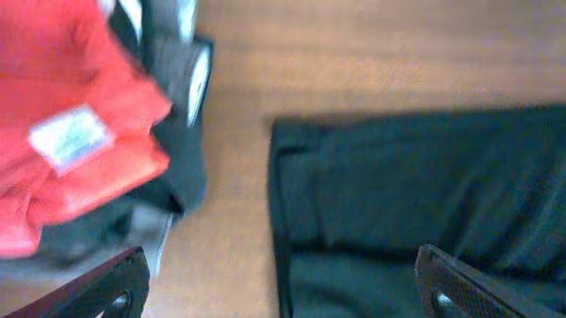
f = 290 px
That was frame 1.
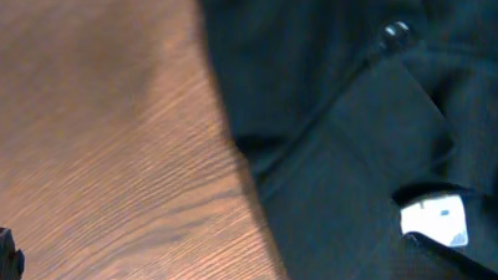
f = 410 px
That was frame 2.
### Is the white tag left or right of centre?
right

